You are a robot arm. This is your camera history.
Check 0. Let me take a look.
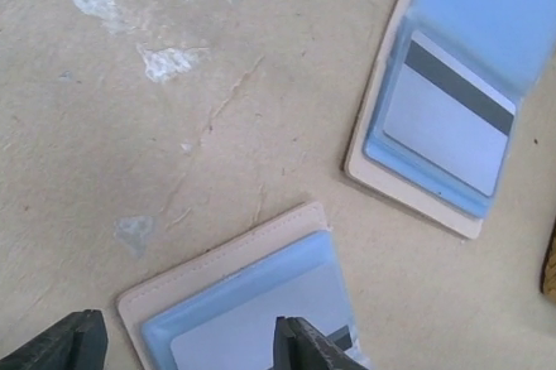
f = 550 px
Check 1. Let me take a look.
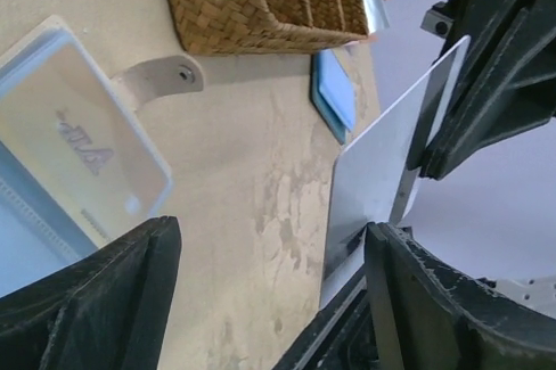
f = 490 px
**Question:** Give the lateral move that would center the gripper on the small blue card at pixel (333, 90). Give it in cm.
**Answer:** 4.8 cm to the right, approximately.

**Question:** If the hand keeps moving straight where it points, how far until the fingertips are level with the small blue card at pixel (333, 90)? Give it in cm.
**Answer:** About 32.5 cm along the axis.

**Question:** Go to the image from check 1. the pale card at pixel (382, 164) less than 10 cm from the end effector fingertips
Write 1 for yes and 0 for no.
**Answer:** 1

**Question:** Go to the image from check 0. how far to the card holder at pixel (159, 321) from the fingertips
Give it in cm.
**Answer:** I estimate 7.7 cm.

